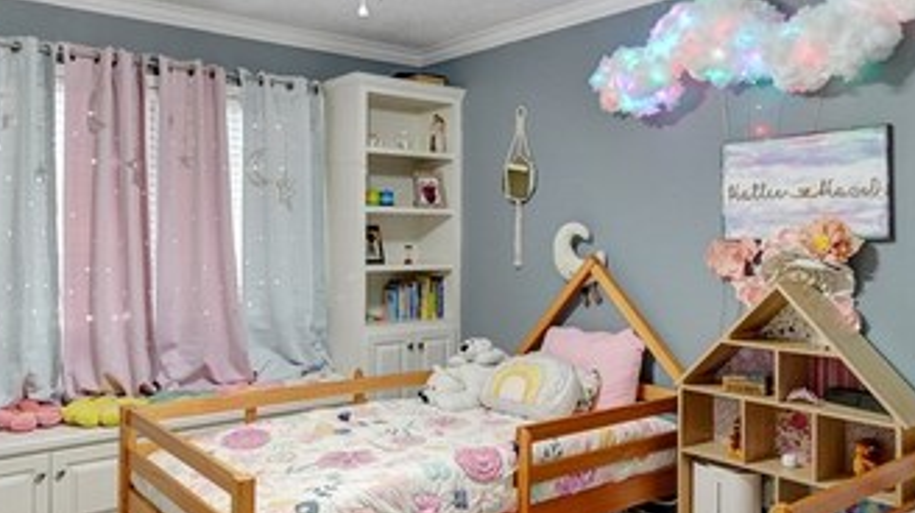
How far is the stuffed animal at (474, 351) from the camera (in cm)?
405.9
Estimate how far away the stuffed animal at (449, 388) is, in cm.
385.9
